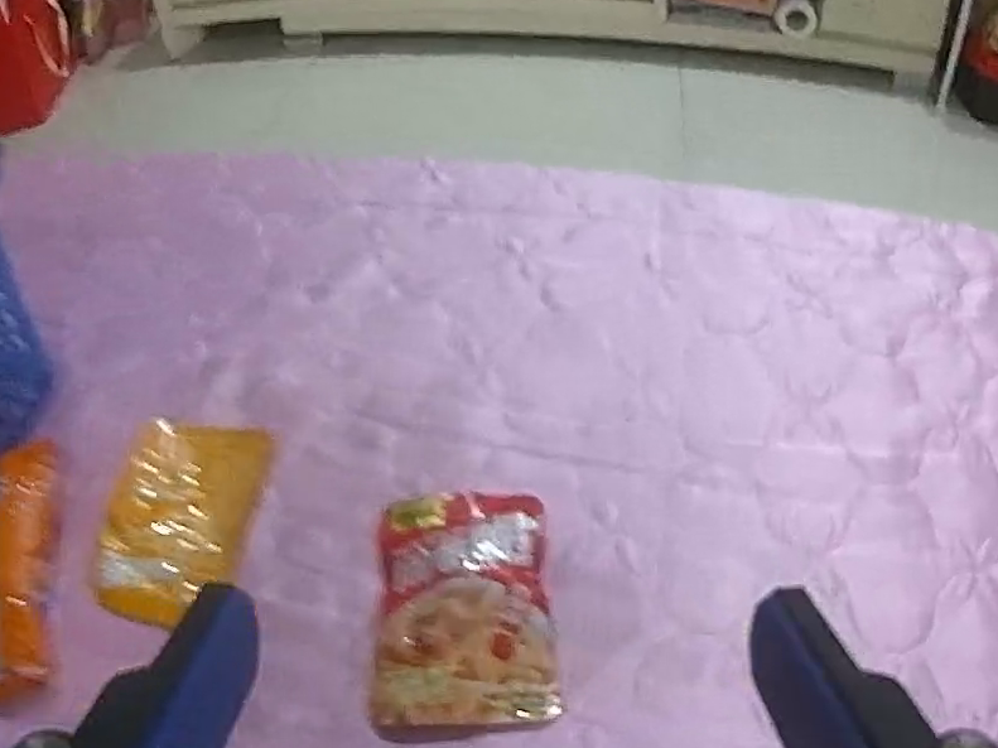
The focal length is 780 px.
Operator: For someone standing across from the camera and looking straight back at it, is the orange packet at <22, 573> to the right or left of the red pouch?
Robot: right
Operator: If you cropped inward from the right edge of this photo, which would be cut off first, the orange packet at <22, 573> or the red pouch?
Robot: the red pouch
